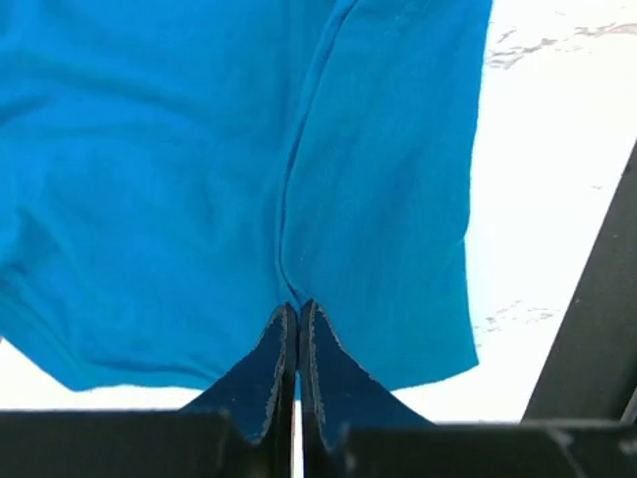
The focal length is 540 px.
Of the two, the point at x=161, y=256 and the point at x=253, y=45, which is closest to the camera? The point at x=253, y=45, by the look of it.
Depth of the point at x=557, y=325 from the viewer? About 203 millimetres from the camera.
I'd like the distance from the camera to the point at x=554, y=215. I'd say 194 millimetres.
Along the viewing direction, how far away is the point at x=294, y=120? About 213 millimetres.
